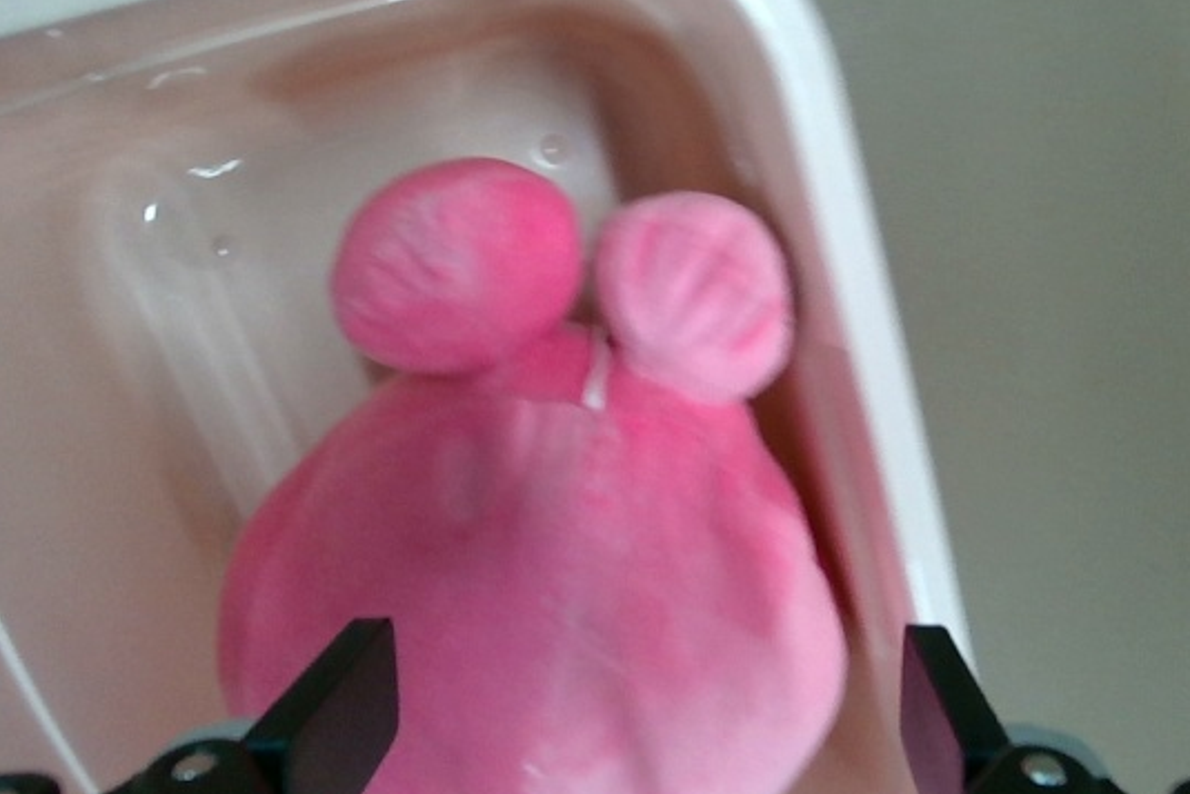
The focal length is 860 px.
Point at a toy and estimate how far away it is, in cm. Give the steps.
Position in the image: (559, 497)
Edge pixels: (261, 510), (799, 510)
Apparent span = 799 − 261 = 538 px
Actual span ≈ 13.8 cm
Distance = focal length × actual span ÷ apparent span = 860 × 13.8 ÷ 538 = 22.1 cm
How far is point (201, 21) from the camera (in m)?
0.186
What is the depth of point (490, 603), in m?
0.200
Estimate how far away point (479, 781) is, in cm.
19.8
